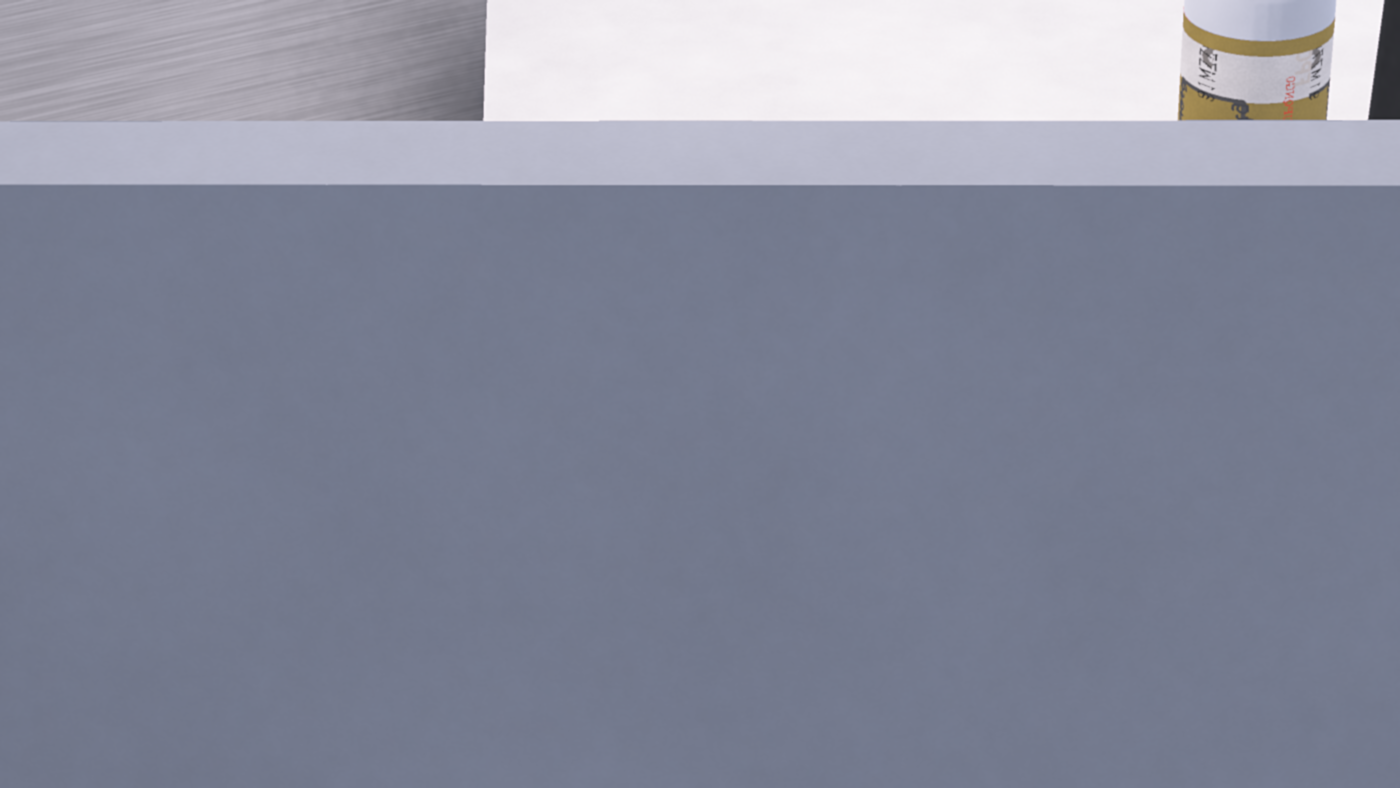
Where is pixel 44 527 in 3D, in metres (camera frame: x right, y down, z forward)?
(-0.095, 0.019, 0.419)

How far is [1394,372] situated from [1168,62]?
2.435 feet

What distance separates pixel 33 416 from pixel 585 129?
0.292ft

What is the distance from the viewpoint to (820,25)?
3.801ft

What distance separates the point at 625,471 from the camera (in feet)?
1.33

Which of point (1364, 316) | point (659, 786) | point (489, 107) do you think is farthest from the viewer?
point (489, 107)

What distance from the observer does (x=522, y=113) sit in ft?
3.60

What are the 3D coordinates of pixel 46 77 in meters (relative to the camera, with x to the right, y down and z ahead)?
(-0.176, -0.085, 0.775)

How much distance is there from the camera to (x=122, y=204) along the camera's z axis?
0.39m

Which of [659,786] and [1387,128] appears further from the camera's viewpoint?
[659,786]

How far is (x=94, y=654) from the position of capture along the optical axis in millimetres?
430

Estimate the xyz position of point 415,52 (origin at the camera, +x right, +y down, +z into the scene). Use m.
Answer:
(-0.082, -0.098, 0.827)

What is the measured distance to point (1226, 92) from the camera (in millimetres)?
946

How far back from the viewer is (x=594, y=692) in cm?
42.7

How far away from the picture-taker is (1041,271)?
1.267 feet

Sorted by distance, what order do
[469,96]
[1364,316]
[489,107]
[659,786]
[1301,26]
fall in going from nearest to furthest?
[1364,316] → [659,786] → [469,96] → [1301,26] → [489,107]

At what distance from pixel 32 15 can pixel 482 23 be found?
134 mm

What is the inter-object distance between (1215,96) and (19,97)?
0.39m

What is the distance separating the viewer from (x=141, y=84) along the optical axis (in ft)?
2.60

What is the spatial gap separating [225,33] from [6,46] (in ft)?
0.20

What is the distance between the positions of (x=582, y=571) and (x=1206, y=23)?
57.4 cm

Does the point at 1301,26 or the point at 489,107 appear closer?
the point at 1301,26
